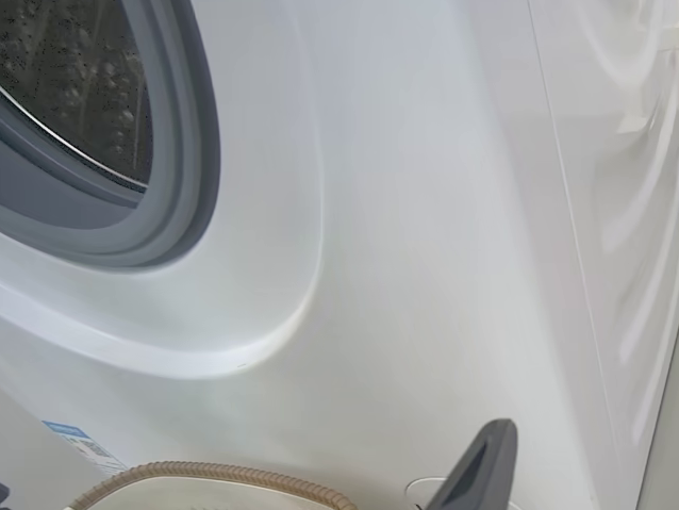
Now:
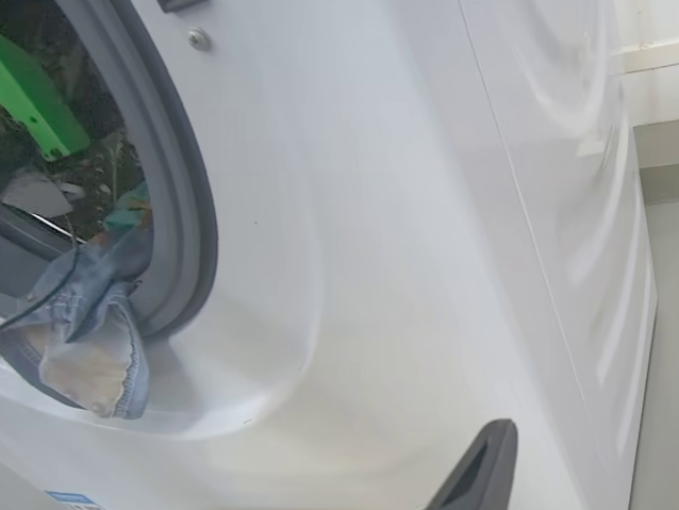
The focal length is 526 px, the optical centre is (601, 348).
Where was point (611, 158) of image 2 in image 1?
[655, 131]
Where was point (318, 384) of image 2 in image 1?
[319, 334]
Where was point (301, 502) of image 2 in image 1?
[296, 458]
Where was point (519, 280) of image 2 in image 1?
[547, 236]
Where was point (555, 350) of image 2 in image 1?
[578, 322]
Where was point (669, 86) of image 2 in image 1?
out of view
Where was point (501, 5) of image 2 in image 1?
out of view
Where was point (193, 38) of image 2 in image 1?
out of view
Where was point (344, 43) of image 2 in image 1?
out of view
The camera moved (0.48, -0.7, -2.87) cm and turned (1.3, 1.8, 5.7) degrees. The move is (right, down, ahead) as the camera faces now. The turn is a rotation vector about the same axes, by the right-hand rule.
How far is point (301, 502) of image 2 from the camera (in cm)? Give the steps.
Match in image 1: (296, 458)
Lens distortion: small
With the camera's turn undone = (296, 458) rotated by (-1.3, -1.8, -5.7) degrees = (285, 504)
Disparity in x = 285 - 301 = -16 px
Pixels from centre = 285 - 601 = -316 px
Depth = (focal length × move right - pixels from centre × move ahead) / disparity = (526 × 0.48 - (-316) × (-2.87)) / (-16) = (252.48 - 906.92) / (-16) = -654.44 / (-16) = 40.9 cm
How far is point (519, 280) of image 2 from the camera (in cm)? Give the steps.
Match in image 1: (547, 236)
Lens distortion: small
With the camera's turn undone = (547, 236) rotated by (-1.3, -1.8, -5.7) degrees = (520, 255)
Disparity in y = 255 - 280 = -25 px
Pixels from centre = 255 - 348 = -93 px
Depth = (focal length × move down - pixels from centre × move ahead) / disparity = (526 × (-0.7) - (-93) × (-2.87)) / (-25) = (-368.2 - 266.91) / (-25) = -635.11 / (-25) = 25.4 cm
